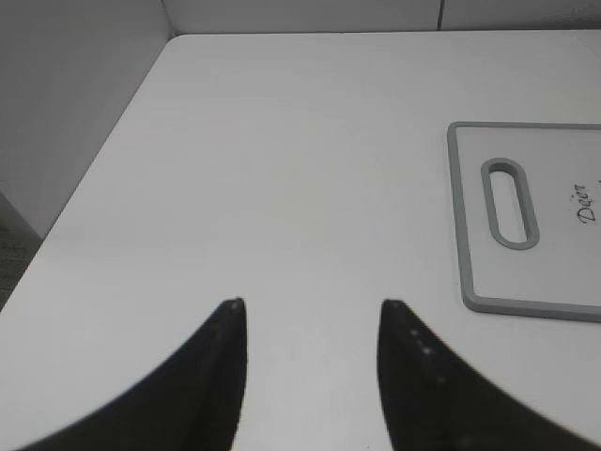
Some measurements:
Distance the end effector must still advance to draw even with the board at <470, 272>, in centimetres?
Something like 23.6 centimetres.
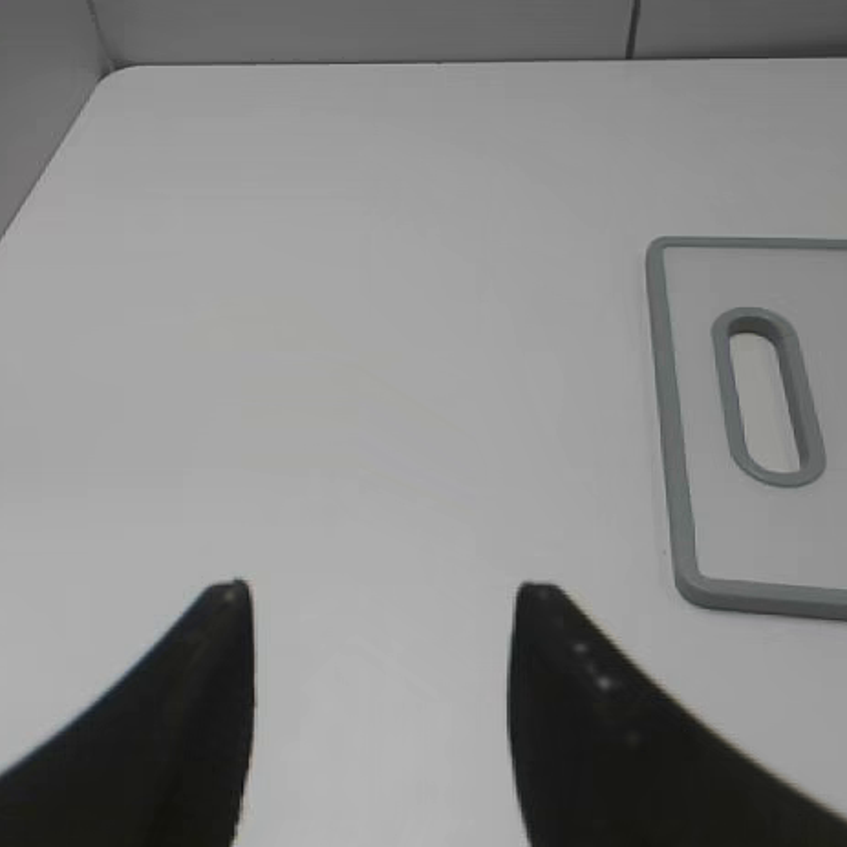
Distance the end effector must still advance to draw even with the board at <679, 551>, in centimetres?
Something like 22.7 centimetres.
